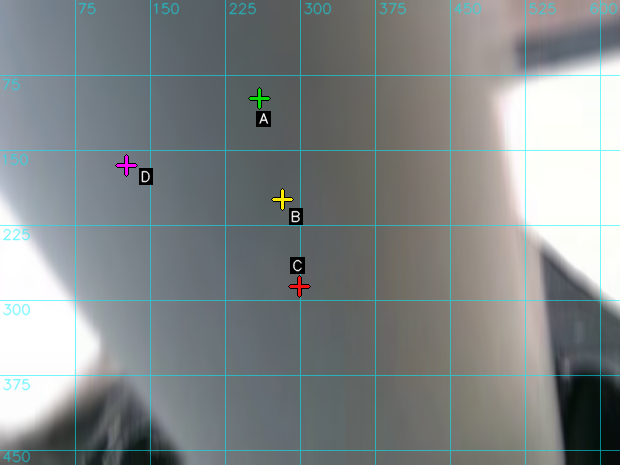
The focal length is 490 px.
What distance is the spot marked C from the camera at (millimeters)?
about 43 mm
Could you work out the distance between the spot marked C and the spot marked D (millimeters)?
about 19 mm
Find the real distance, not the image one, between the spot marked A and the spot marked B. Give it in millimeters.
about 9 mm
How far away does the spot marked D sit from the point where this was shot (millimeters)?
about 45 mm
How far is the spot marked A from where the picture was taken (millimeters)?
about 43 mm
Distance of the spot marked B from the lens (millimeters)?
about 46 mm
